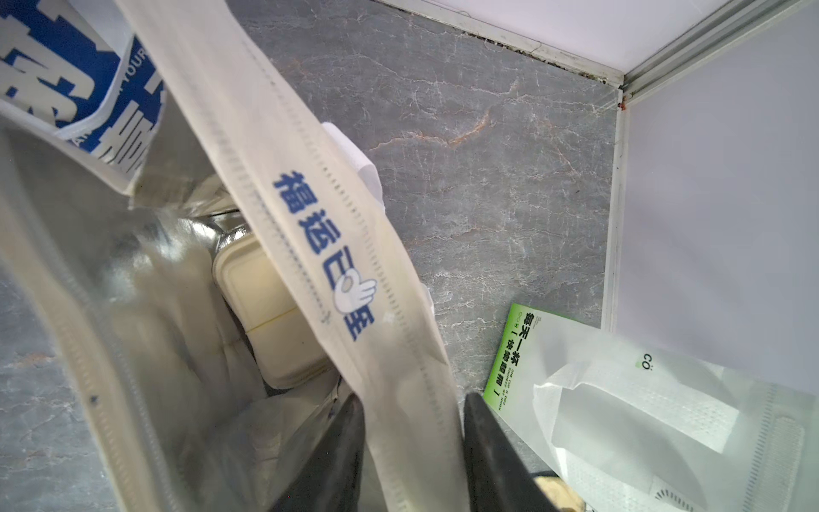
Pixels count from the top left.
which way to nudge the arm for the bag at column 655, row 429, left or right right
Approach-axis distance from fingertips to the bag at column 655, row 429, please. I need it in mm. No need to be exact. 59 millimetres
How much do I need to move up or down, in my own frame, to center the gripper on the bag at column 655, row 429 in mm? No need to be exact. down: 97 millimetres
